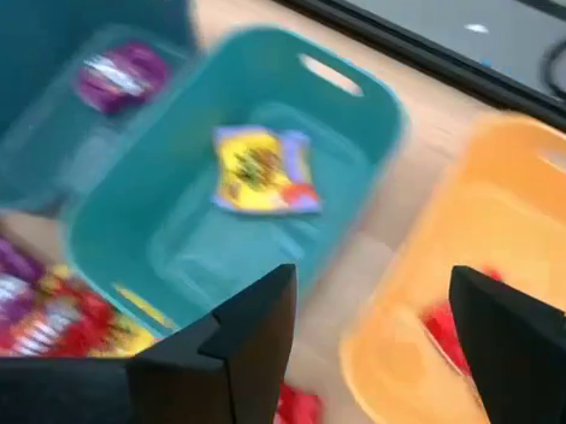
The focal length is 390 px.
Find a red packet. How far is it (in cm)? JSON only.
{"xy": [301, 406], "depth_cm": 24.8}
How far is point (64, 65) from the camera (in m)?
0.347
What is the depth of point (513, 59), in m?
1.380
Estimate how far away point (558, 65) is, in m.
1.295
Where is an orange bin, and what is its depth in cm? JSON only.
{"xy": [542, 213], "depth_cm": 30.4}
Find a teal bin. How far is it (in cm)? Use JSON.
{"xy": [166, 253], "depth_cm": 29.9}
